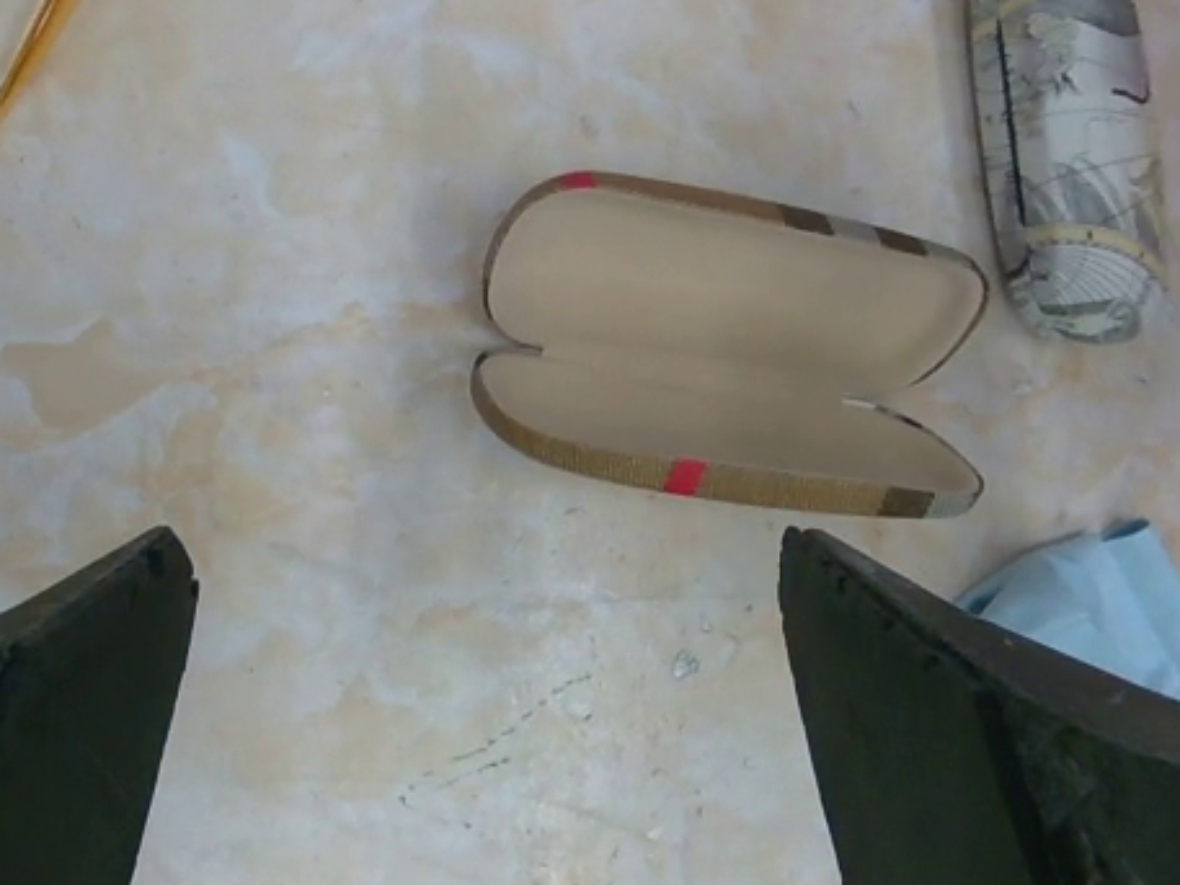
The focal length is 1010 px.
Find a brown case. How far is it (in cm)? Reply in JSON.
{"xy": [711, 336], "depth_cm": 32.7}
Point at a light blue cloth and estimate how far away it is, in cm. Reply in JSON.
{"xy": [1101, 599], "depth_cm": 36.4}
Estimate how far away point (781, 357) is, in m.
0.335
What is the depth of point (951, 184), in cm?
37.1
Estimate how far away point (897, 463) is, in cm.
30.3
